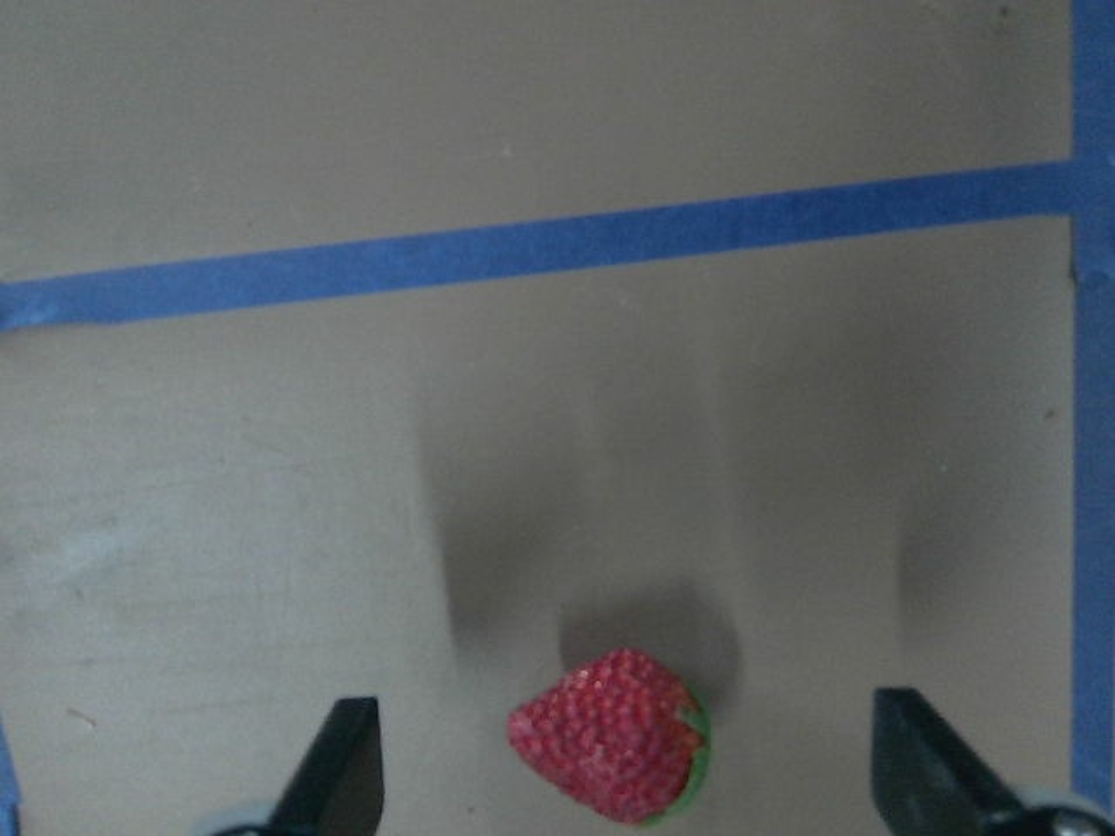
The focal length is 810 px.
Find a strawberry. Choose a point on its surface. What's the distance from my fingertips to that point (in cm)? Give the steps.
Where the fingertips would meet: pixel (621, 712), depth ≈ 16.0 cm
Strawberry: pixel (610, 760), depth ≈ 14.9 cm
Forward = object depth - fingertip depth = 14.9 - 16.0 = -1.1 cm
Right of the fingertips ≈ -0.3 cm
Down from the fingertips ≈ 0.5 cm
Total distance = sqrt(forward^2 + right^2 + down^2) = sqrt((-1.1)^2 + (-0.3)^2 + 0.5^2) = 1.2 cm
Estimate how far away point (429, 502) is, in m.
0.165
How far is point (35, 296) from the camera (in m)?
0.153
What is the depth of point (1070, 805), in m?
0.187
